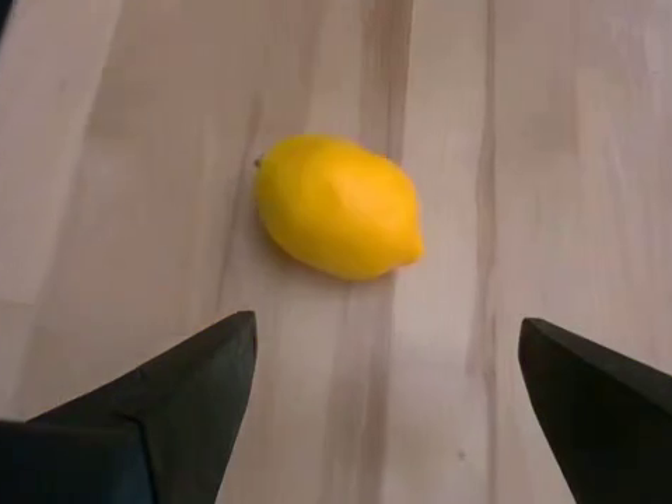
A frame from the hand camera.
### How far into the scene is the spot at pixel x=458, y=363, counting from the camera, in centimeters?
approx. 19cm

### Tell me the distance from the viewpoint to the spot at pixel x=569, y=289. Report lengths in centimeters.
approx. 21cm

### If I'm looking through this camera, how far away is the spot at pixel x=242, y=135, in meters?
approx. 0.21m

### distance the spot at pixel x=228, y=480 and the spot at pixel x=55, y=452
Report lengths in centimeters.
approx. 14cm

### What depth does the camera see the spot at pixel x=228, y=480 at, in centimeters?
approx. 17cm

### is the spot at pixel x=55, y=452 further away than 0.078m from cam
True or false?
false

